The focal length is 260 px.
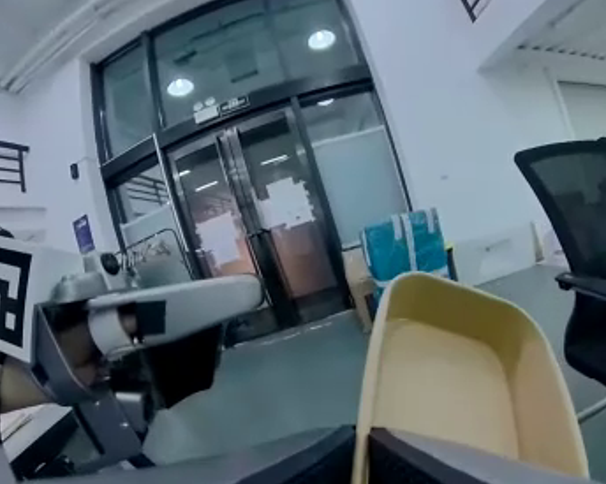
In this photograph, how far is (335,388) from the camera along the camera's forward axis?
54.39 inches

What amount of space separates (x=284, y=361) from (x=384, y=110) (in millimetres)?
2569

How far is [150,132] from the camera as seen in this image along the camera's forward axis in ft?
10.238

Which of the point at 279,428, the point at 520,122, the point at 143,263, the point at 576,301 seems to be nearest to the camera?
the point at 576,301

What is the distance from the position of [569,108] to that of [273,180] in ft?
11.555

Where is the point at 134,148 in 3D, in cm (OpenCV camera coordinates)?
(-200.9, -116.3, 309.4)

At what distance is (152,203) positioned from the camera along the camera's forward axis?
318.3cm

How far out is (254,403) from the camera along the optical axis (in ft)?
5.016

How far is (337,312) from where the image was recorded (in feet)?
9.271

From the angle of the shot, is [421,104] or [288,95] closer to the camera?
[421,104]

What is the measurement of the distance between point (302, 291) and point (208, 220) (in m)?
1.296

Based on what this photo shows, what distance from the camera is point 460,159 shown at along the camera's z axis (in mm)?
2332

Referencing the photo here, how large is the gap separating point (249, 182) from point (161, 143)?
3.831 ft

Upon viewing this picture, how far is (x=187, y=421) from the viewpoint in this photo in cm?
156.5

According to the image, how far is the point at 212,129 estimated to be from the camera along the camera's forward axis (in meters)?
2.974

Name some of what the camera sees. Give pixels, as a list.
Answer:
- tan container (465, 370)

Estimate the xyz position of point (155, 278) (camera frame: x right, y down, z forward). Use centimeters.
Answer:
(-169.7, 36.2, 298.3)

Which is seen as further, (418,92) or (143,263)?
(143,263)
